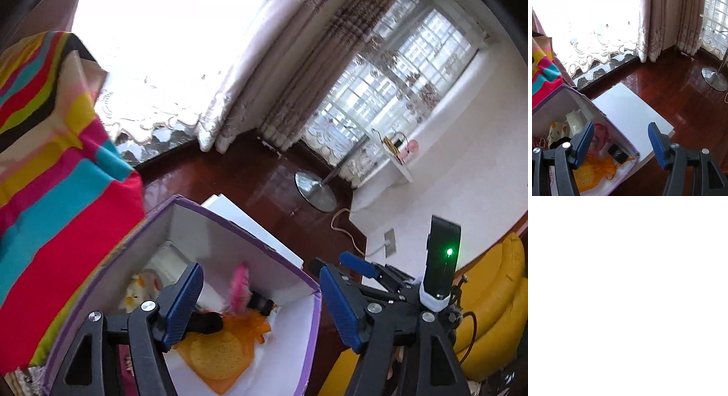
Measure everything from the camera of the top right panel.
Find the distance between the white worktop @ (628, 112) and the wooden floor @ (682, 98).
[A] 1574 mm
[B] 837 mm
B
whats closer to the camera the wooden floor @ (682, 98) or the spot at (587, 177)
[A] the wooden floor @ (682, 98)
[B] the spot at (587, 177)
B
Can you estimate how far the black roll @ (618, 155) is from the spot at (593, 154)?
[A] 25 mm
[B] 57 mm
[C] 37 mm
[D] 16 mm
B
